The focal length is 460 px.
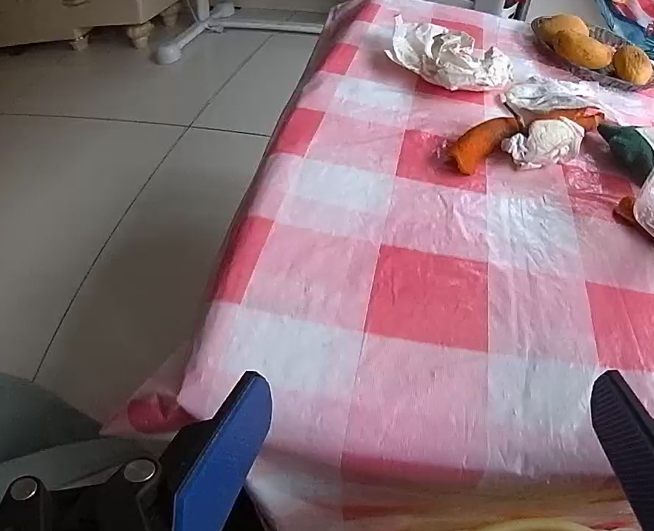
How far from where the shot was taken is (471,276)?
22.0 centimetres

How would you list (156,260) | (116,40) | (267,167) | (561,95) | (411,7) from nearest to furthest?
1. (267,167)
2. (561,95)
3. (411,7)
4. (156,260)
5. (116,40)

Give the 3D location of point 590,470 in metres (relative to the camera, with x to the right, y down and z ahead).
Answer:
(0.106, 0.089, 0.154)

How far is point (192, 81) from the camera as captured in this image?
1.17 metres

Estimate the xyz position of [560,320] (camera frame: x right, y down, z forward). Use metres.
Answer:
(0.114, 0.028, 0.203)

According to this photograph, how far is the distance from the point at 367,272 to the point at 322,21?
4.633 ft

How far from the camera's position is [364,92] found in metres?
0.33

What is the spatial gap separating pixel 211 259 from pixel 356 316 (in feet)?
2.05

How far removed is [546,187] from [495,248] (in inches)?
2.88

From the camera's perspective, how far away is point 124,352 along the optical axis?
26.46 inches

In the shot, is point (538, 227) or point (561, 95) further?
point (561, 95)

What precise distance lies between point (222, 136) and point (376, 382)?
93.4 cm

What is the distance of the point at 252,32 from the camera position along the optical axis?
136.5 cm

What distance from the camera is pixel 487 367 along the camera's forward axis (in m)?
0.19

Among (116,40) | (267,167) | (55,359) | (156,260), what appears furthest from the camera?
(116,40)

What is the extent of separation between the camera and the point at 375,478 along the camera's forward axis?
17.6 cm

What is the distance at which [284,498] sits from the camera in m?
0.23

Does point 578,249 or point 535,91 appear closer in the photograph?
point 578,249

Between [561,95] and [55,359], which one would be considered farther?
[55,359]

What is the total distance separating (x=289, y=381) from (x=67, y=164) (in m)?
1.04

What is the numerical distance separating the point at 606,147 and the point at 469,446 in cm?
27.0

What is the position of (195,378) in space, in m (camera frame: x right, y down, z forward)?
(-0.057, 0.047, 0.183)

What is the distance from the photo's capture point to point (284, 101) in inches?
43.36
